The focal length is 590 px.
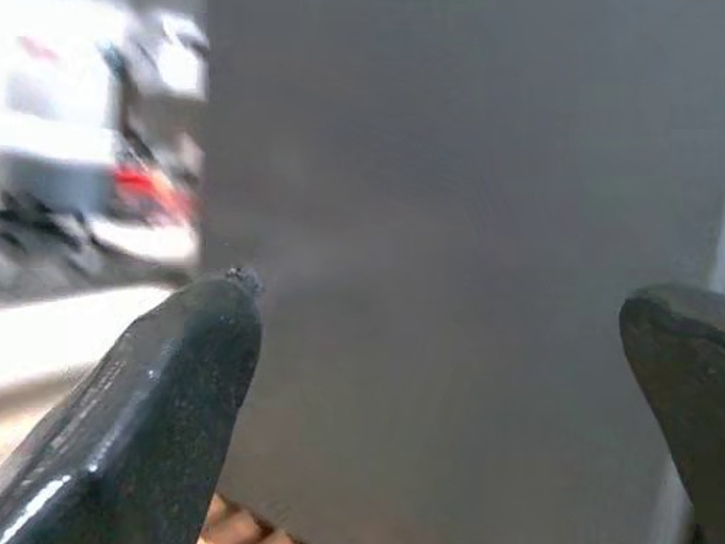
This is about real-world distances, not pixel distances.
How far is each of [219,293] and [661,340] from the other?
6.5 centimetres

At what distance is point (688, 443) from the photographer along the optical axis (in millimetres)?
80

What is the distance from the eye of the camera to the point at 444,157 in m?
0.342

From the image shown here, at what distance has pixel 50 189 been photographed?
2.850ft

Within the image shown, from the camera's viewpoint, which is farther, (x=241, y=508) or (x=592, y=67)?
(x=241, y=508)

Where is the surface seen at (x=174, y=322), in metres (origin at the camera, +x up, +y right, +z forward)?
(-0.006, -0.024, 0.076)

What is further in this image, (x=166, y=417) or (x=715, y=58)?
(x=715, y=58)

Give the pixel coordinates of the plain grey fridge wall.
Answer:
(479, 229)

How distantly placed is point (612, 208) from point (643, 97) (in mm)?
56

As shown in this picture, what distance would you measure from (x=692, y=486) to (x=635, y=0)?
267 millimetres

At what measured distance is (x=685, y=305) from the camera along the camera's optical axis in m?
0.080

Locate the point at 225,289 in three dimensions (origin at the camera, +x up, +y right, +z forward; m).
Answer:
(-0.003, -0.020, 0.090)

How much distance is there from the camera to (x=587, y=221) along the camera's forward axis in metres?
0.303

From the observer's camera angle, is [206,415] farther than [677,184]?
No

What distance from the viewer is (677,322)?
80 millimetres

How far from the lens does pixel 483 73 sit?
1.053ft

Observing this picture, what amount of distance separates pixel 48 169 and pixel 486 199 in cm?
75.4

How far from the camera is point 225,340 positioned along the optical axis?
0.083 meters
